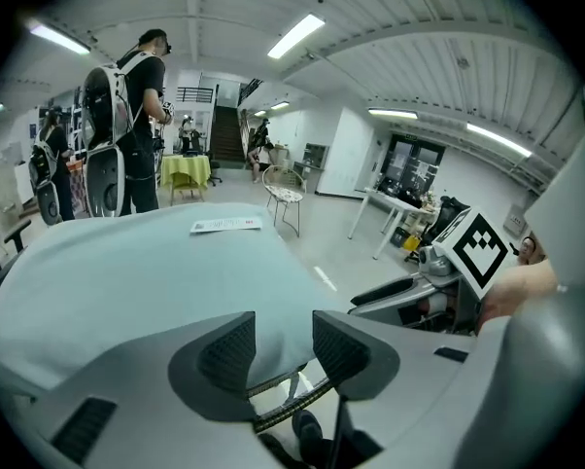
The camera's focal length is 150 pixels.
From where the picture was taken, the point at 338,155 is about 3.55 m away.
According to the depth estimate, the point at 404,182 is 4.15 m from the camera.
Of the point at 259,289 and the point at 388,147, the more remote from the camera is the point at 388,147.
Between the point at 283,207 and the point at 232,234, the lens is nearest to the point at 232,234.
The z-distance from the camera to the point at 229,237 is 0.23 m.
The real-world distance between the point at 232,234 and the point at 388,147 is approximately 6.18 m.
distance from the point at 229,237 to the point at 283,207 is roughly 2.40 m
